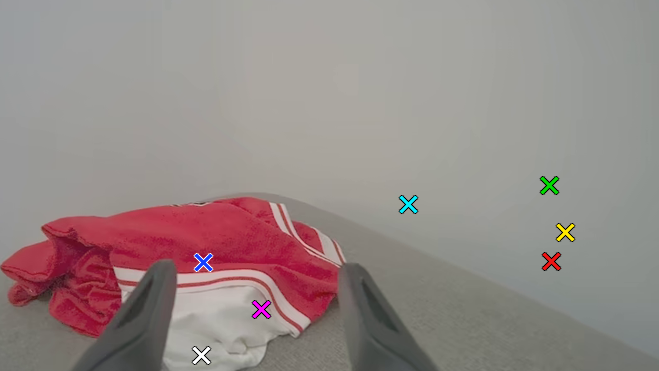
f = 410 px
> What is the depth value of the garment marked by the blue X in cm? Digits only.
30.5
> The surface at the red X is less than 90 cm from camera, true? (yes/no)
Yes.
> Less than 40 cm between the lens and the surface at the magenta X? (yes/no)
Yes.
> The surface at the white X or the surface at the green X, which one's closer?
surface at the white X
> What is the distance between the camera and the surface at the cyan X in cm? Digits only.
59.7
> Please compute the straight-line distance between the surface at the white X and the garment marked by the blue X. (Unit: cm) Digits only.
7.6
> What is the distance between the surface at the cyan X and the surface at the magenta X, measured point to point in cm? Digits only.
35.7
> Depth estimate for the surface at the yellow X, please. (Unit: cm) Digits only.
47.9
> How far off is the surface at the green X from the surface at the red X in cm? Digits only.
8.5
